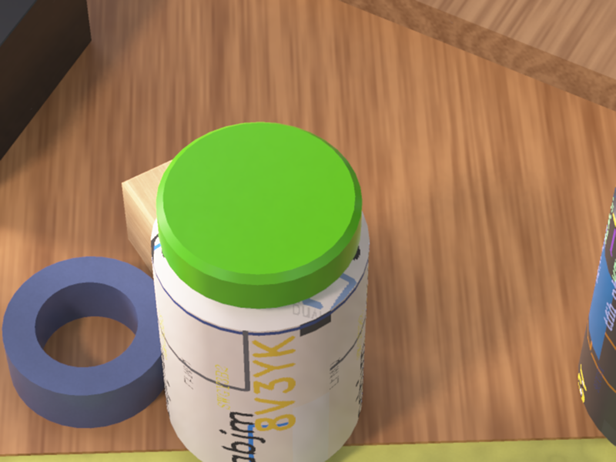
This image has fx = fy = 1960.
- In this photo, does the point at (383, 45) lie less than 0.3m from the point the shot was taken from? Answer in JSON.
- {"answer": false}
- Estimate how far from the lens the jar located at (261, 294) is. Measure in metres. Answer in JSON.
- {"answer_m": 0.516}
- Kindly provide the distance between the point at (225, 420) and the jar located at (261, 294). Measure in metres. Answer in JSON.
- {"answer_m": 0.063}
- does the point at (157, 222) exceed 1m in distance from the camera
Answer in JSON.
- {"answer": false}
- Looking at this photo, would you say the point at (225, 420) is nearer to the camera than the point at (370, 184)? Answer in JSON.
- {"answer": true}
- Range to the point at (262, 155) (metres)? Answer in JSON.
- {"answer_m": 0.536}
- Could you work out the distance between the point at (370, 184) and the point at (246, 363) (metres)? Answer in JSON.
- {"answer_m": 0.142}
